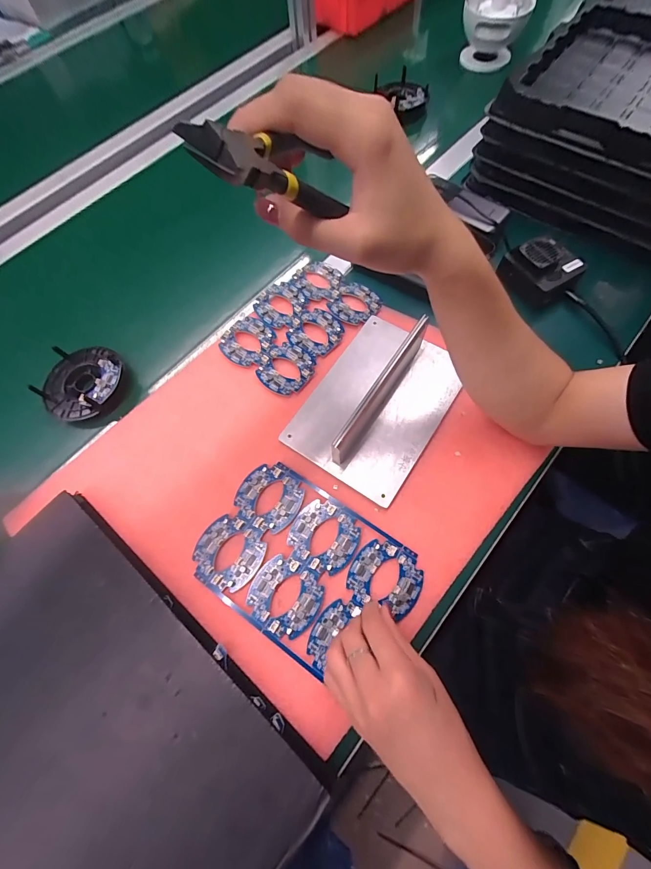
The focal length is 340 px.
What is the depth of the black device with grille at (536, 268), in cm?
44.3
